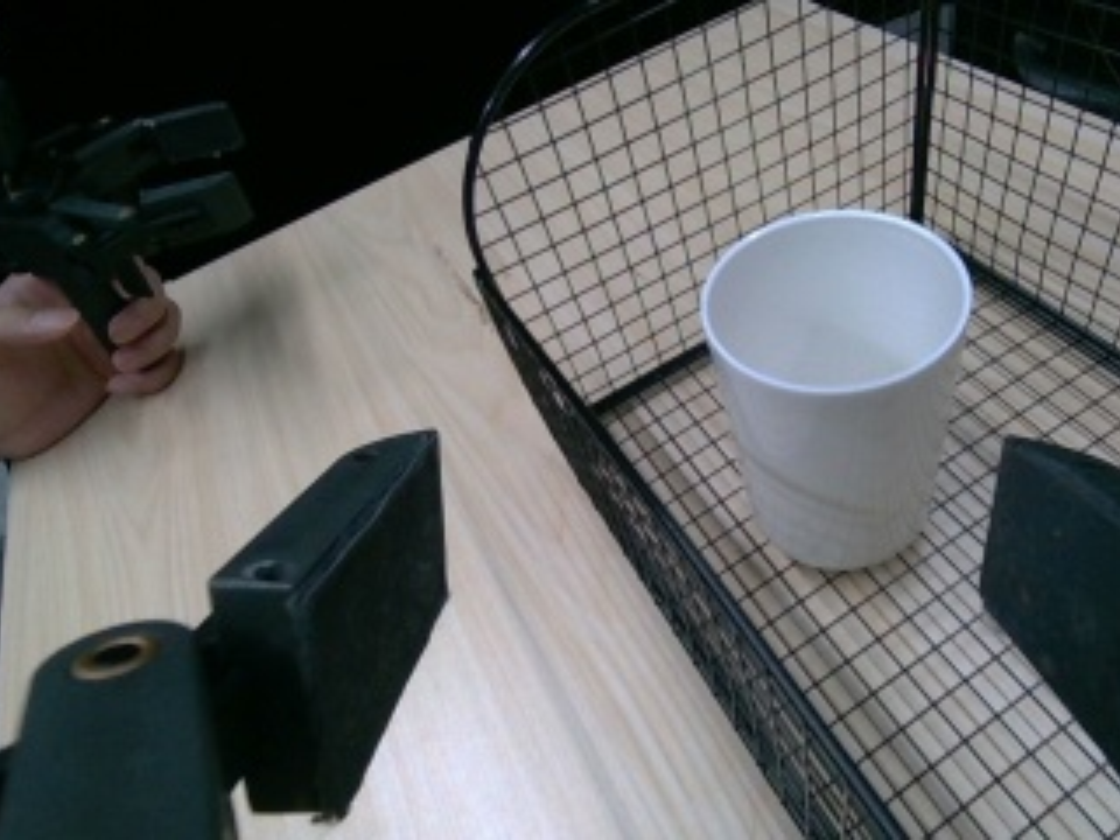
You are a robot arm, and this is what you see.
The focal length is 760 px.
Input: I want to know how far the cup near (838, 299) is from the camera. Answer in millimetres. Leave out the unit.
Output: 253
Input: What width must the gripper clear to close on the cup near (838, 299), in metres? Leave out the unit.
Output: 0.064
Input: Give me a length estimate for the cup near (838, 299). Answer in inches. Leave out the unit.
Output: 4.5
